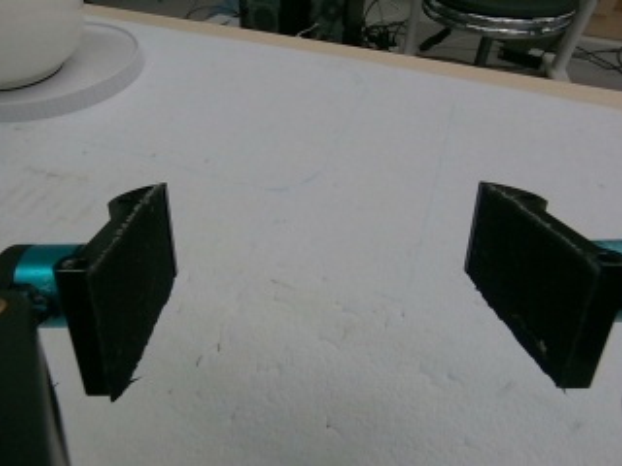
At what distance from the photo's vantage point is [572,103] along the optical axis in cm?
34.9

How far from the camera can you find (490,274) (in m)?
0.10

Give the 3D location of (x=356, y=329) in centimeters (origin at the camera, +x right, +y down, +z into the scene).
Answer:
(2.1, 4.4, 19.7)

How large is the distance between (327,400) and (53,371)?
118 mm

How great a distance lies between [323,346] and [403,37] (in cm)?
207.4

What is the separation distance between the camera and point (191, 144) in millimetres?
295

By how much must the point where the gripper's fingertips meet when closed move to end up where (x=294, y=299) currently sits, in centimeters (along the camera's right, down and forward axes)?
(-1.1, 2.6, 9.4)

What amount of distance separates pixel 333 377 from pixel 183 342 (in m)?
0.07

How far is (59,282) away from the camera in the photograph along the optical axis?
70 mm

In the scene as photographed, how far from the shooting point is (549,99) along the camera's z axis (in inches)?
13.90

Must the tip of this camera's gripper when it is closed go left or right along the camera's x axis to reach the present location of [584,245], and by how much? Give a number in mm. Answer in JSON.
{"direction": "right", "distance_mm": 48}

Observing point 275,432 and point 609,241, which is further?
point 275,432

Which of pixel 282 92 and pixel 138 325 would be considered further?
pixel 282 92

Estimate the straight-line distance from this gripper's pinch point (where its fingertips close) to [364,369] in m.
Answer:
0.09

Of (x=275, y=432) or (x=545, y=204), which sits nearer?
(x=545, y=204)

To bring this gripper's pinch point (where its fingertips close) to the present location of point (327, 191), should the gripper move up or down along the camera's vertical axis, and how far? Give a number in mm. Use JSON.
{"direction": "up", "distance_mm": 32}

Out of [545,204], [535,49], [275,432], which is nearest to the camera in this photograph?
[545,204]

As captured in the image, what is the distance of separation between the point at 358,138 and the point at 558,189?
0.13 metres

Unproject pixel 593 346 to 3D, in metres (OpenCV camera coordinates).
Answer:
(0.052, 0.021, 0.080)

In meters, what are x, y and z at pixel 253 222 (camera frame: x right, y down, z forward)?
(-0.033, -0.006, 0.243)

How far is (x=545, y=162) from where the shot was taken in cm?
29.3

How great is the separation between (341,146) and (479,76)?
0.652 ft

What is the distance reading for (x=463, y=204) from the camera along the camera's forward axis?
0.26 metres

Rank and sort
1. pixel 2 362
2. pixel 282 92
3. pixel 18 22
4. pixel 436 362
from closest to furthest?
pixel 2 362 → pixel 436 362 → pixel 18 22 → pixel 282 92

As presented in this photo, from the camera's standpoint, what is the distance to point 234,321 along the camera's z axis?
0.20 meters

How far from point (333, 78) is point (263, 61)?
2.82 inches

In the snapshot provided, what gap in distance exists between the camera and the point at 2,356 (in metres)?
0.06
